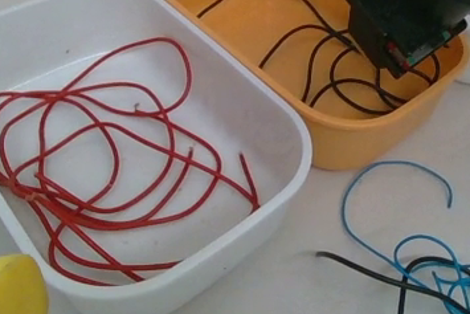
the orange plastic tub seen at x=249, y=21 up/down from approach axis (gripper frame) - 84 mm down
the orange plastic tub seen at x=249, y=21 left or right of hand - left
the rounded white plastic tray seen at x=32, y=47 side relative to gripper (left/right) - left
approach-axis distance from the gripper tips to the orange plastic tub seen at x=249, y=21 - 395 mm
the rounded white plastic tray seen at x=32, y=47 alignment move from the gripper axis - 202 mm to the left, then 70 mm down
